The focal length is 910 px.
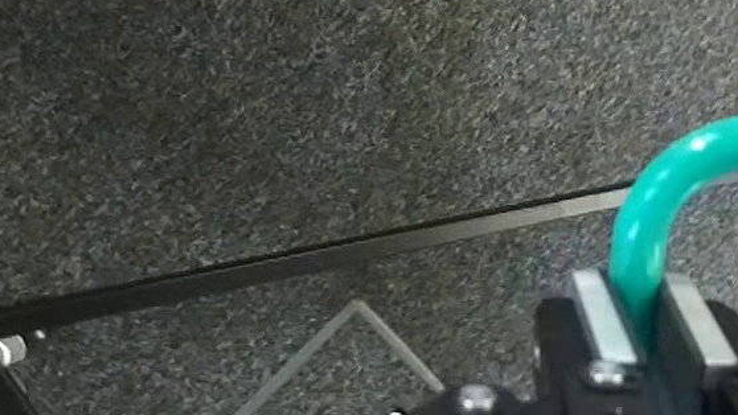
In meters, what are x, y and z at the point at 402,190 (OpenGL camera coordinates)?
(0.047, 0.022, -1.201)

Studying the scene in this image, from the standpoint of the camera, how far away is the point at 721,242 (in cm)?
144.1

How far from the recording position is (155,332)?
111.8 cm

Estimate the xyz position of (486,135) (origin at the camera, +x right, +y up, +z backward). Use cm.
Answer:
(16.2, 9.8, -123.1)

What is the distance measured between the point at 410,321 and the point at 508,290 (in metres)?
0.158

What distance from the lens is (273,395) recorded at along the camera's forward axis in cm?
119.1

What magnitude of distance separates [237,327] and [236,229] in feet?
0.414

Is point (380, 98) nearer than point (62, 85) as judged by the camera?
No

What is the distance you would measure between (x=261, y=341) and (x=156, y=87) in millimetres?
342

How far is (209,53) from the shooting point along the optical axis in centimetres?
108.1

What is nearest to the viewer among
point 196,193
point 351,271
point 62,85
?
point 62,85

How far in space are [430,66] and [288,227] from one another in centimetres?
27.8

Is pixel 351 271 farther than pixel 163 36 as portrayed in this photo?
Yes

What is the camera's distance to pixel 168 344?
3.700 feet

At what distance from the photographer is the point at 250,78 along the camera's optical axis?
1.102 meters

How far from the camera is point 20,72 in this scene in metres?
1.014

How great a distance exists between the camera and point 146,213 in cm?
108.7

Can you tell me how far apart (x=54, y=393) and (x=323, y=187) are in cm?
39.7

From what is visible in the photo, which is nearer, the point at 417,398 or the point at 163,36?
the point at 163,36

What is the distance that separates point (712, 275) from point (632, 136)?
305 millimetres

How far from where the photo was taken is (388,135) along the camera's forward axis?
1179 mm

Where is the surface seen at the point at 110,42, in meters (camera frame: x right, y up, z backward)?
(-0.284, 0.182, -1.041)

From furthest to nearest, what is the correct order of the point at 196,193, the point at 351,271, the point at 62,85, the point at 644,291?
the point at 351,271 > the point at 196,193 > the point at 62,85 > the point at 644,291
